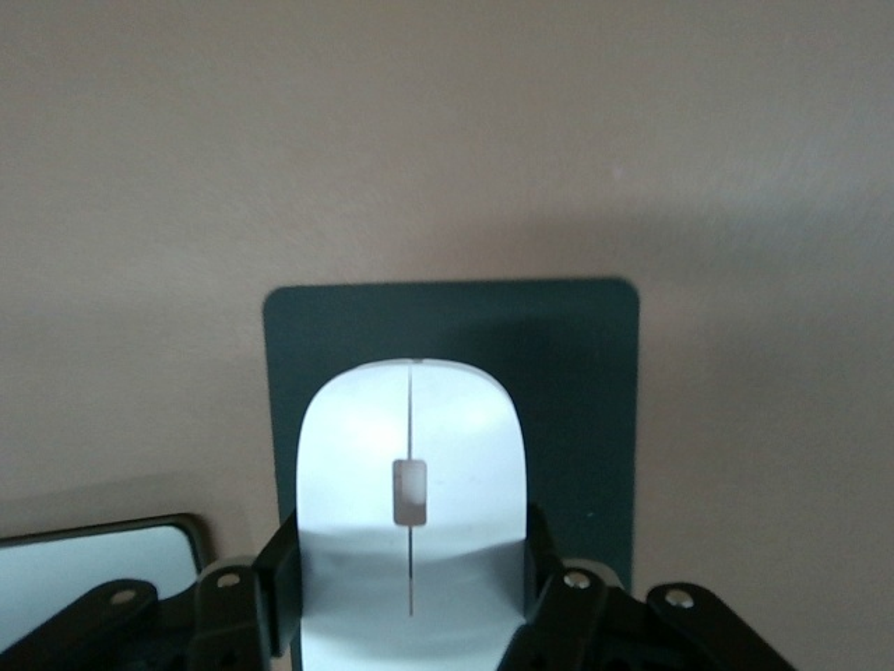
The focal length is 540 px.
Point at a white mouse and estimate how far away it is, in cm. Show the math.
Location: (411, 499)
Edge pixels: (298, 515), (525, 515)
Size in the image = 525 - 298 = 227 px
Physical size ~ 5.5 cm
Depth = focal length * physical size / size in the image = 540 * 5.5 / 227 = 13.1 cm
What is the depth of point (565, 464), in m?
0.244
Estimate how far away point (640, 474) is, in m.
0.246
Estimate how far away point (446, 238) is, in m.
0.233
